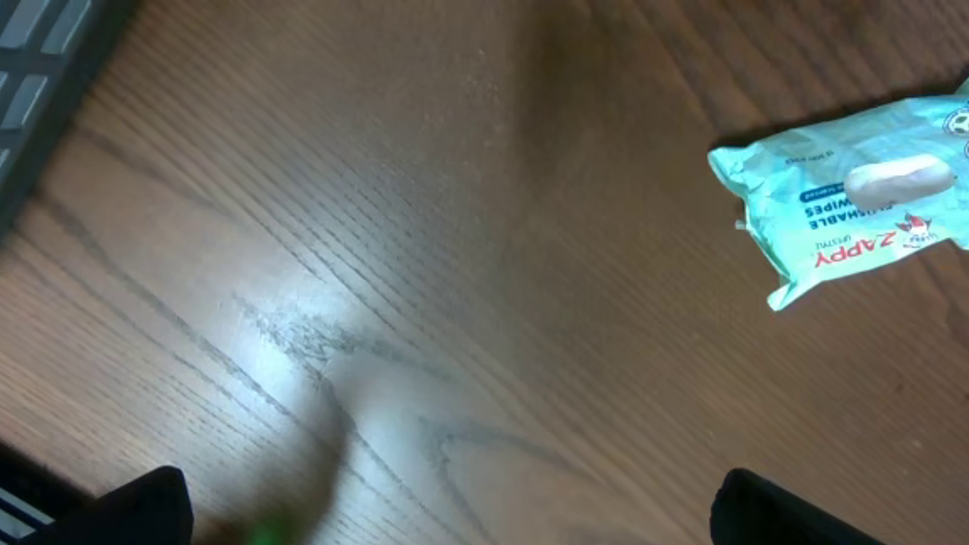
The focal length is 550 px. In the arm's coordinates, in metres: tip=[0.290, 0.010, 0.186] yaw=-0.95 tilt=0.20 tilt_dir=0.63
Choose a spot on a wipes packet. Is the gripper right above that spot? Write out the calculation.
Wipes packet: pixel (841, 220)
Spot straight below the gripper: (448, 273)
Gap right in the picture ≈ 0.171 m
Gap up in the picture ≈ 0.035 m
Picture right, in the arm's axes = (cos(yaw), sin(yaw)) = (cos(-0.95), sin(-0.95)) = (0.582, -0.813)
Picture up, in the arm's axes = (-sin(yaw), cos(yaw)) = (0.813, 0.582)
Move = gap right · picture right + gap up · picture up = 0.171 · (0.582, -0.813) + 0.035 · (0.813, 0.582) = (0.128, -0.119) m
Target = tip + move = (0.290, 0.010) + (0.128, -0.119) = (0.418, -0.109) m
Distance to move = √(0.128² + (-0.119)²) = 0.175 m
Lined up (within 0.02 m)? 0.175 ≥ 0.02, so no
